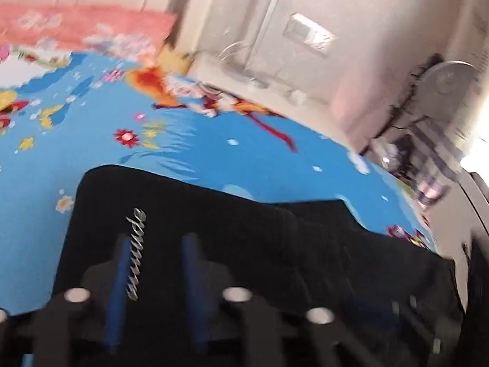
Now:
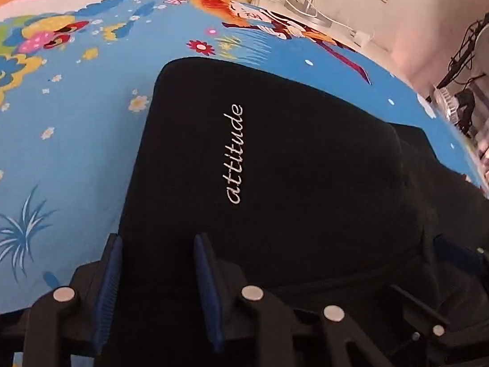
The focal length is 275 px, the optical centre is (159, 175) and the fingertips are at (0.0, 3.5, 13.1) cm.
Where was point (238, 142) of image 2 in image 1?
[137, 246]
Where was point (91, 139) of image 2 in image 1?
[24, 238]
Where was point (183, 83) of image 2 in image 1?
[97, 192]
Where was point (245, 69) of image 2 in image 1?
[150, 176]
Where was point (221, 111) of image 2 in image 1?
[124, 216]
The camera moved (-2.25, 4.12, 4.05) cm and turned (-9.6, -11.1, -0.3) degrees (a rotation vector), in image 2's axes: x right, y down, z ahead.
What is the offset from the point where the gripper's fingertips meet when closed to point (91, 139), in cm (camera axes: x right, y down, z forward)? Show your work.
Match in image 1: (24, 238)
Lens distortion: too large to triangulate
Depth by eye ~ 19.1 cm
Right of the camera ~ -4.9 cm
Down from the camera ~ -2.6 cm
Offset = (right, down, depth) - fingertips = (-4.9, -2.6, 19.1) - (0.0, 3.5, 13.1) = (-4.9, -6.1, 6.0) cm
Between the fingers? no
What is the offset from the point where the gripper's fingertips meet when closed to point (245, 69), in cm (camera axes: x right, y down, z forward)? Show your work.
Match in image 1: (150, 176)
Lens distortion: too large to triangulate
Depth by eye ~ 17.9 cm
Right of the camera ~ 6.1 cm
Down from the camera ~ -7.6 cm
Offset = (right, down, depth) - fingertips = (6.1, -7.6, 17.9) - (0.0, 3.5, 13.1) = (6.1, -11.1, 4.8) cm
Between the fingers? no
